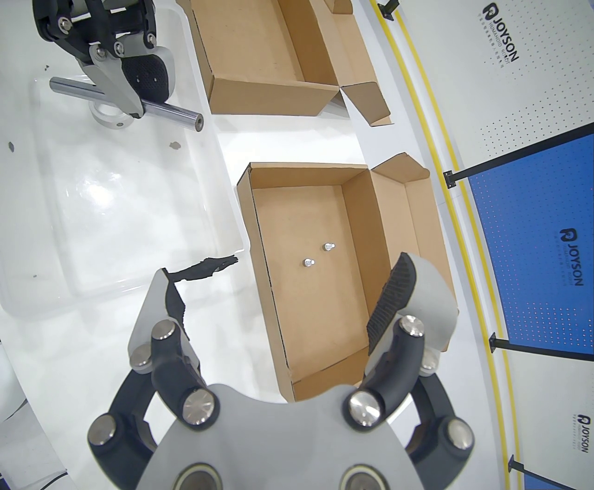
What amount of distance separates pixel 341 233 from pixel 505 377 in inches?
110.69

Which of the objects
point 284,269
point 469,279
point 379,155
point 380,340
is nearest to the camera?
point 380,340

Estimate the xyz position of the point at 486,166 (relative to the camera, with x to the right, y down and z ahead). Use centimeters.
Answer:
(144.3, -55.7, 154.2)

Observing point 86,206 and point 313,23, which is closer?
point 86,206

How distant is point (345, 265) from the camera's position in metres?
0.41

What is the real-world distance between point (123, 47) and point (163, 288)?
0.18 meters

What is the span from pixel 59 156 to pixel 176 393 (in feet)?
1.07

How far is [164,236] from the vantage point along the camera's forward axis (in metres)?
0.28

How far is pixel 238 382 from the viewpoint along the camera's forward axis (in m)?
0.30

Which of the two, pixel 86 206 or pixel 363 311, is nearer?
pixel 86 206

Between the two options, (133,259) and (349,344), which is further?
(349,344)

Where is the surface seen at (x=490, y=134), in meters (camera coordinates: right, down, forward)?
(1.485, -0.800, 1.532)

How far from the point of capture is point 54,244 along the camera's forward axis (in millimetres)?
231

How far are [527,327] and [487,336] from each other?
338 mm

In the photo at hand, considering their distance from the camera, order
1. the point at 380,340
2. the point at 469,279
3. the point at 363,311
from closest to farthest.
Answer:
the point at 380,340 → the point at 363,311 → the point at 469,279

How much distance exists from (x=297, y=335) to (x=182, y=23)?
432mm

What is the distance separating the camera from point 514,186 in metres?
1.44

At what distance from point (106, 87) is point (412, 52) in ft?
7.99

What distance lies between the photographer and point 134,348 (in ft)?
0.26

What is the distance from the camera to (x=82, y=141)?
9.89 inches

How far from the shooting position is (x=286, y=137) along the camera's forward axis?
0.39 meters

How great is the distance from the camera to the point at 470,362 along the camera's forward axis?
1736 millimetres

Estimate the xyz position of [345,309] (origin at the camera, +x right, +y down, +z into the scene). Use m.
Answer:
(0.097, 0.122, 0.398)
